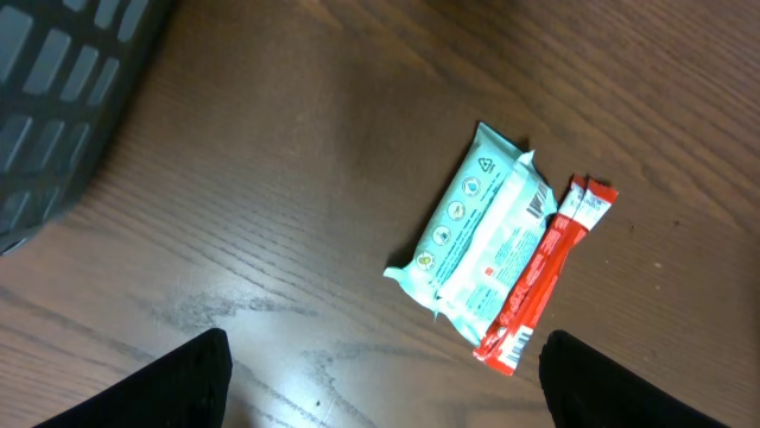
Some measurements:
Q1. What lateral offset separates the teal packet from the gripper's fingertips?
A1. Right: 69 mm.

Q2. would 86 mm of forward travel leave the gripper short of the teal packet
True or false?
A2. True.

